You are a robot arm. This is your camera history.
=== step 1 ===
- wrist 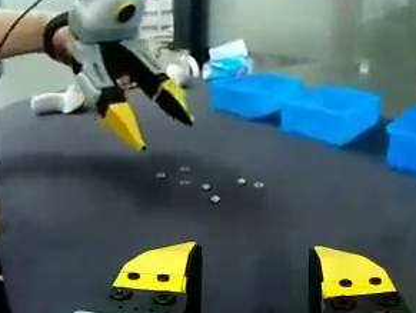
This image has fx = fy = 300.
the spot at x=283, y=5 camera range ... 71.0 centimetres.
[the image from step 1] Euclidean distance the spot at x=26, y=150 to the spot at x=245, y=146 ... 32.3 centimetres.
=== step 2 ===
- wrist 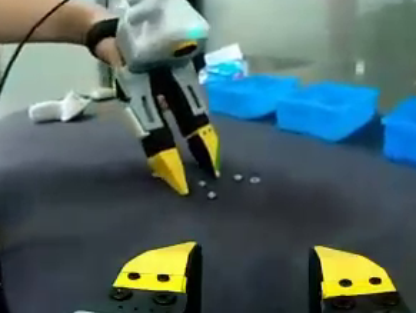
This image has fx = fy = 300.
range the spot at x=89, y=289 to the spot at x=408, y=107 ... 45.4 centimetres.
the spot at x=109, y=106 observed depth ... 67.9 centimetres.
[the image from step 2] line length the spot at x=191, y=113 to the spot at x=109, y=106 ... 43.3 centimetres.
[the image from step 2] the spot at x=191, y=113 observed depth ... 31.1 centimetres.
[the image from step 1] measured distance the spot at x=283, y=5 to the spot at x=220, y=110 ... 38.4 centimetres.
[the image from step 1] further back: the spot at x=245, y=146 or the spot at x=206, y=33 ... The spot at x=206, y=33.
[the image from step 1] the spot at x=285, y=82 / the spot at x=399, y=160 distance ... 33.3 centimetres.
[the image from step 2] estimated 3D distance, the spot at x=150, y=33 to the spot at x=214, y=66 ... 60.7 centimetres.
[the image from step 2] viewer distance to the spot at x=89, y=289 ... 17.9 centimetres.
